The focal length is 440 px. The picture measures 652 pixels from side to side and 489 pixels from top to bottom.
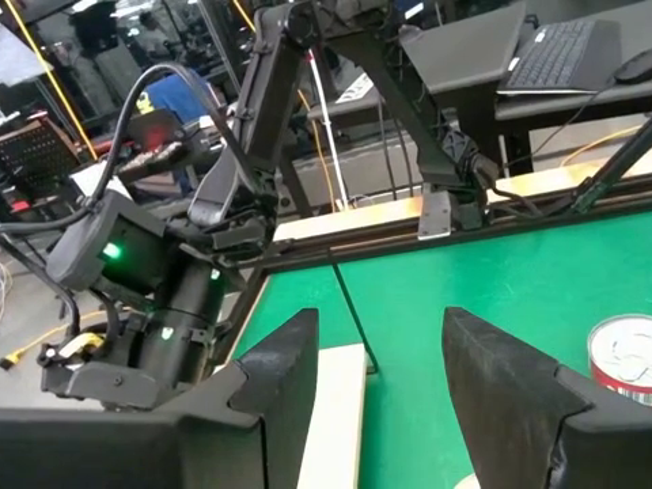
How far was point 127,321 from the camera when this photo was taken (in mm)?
332

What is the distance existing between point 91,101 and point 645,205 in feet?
14.047

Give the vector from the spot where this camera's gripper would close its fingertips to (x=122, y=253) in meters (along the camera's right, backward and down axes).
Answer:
(-0.160, -0.211, -0.014)

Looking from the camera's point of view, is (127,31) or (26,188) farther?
(127,31)

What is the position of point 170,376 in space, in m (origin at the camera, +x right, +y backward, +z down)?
(-0.111, -0.319, 0.095)

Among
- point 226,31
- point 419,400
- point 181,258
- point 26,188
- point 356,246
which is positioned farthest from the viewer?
point 226,31

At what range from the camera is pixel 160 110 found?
2.328 metres

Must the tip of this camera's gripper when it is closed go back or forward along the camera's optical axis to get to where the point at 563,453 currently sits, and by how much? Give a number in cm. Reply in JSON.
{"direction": "back", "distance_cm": 5.3}

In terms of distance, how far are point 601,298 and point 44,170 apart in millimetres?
2438

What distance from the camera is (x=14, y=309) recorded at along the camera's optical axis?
333.0 cm

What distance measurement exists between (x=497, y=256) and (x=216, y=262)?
405mm

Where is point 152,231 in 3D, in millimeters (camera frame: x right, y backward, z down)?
(-130, -338, -10)

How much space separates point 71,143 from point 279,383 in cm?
235.6

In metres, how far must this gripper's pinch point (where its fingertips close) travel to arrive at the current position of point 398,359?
0.432

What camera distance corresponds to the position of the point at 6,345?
2894 millimetres

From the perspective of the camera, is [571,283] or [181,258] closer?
[181,258]

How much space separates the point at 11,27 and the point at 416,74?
3.860 metres

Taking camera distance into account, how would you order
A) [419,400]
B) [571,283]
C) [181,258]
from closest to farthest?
[181,258]
[419,400]
[571,283]

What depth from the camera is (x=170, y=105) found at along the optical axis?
2.675m

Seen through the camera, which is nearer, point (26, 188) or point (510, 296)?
point (510, 296)

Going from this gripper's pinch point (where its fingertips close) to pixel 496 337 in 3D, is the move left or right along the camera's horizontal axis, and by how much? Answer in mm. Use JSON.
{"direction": "right", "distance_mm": 18}

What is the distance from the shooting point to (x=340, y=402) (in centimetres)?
44.4

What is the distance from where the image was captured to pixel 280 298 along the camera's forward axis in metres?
0.710

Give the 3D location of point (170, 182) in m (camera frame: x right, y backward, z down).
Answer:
(-1.249, -3.599, -0.497)

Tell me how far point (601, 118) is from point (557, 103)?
8.2 centimetres

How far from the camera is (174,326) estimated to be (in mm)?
333

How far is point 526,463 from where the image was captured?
0.214 feet
